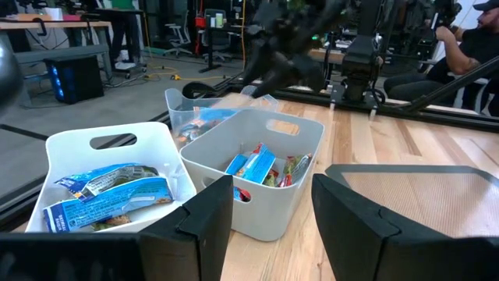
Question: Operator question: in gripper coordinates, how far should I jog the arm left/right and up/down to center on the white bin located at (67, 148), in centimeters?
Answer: 24.2 centimeters to the left; 5.9 centimeters down

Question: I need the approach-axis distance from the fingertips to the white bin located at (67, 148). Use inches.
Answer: ~7.7 inches

